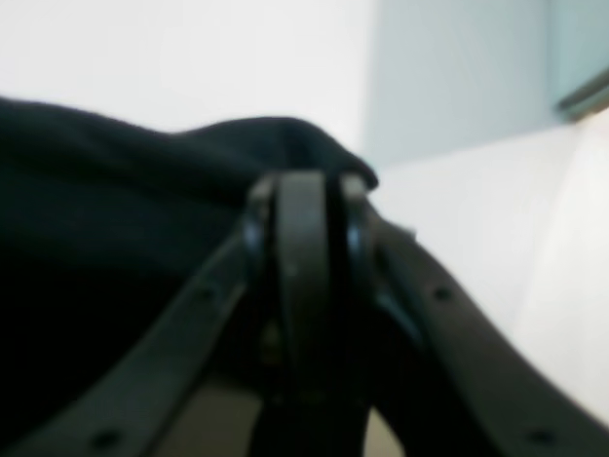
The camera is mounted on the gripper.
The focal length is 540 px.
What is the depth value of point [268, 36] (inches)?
roughly 10.7 inches
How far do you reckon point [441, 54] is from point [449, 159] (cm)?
roughly 6.6 centimetres
